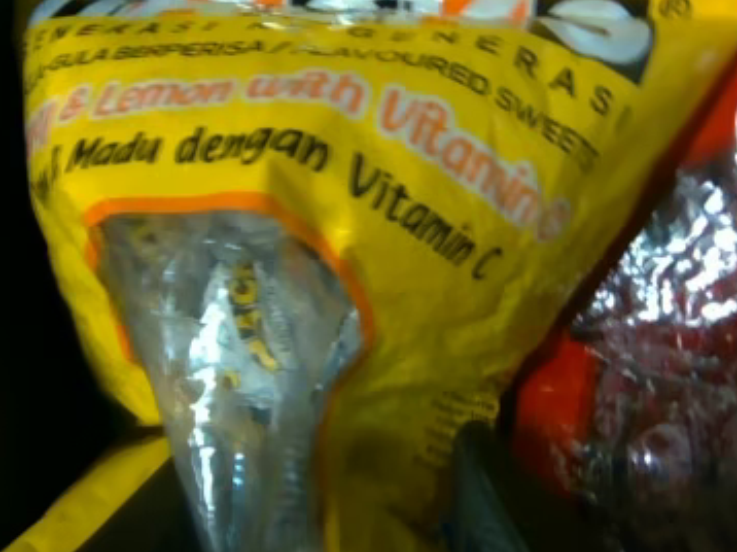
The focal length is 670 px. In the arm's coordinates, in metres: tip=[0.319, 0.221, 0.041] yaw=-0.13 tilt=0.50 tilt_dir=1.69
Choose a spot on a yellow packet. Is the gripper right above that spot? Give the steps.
Yellow packet: at (361, 132)
Going straight down, the gripper lands at: (332, 477)
Offset right in the image ≈ 0.007 m
Offset up in the image ≈ 0.043 m
Image right, in the arm's axes = (cos(yaw), sin(yaw)) = (cos(-0.13), sin(-0.13)) = (0.992, -0.130)
Image up, in the arm's axes = (-sin(yaw), cos(yaw)) = (0.130, 0.992)
Move = offset right × image right + offset up × image up = 0.007 × (0.992, -0.130) + 0.043 × (0.130, 0.992) = (0.013, 0.042) m
New position = tip + move = (0.319, 0.221) + (0.013, 0.042) = (0.332, 0.263) m
Length of the move = √(0.013² + 0.042²) = 0.044 m
Lined up (within 0.02 m)? 0.044 ≥ 0.02, so no
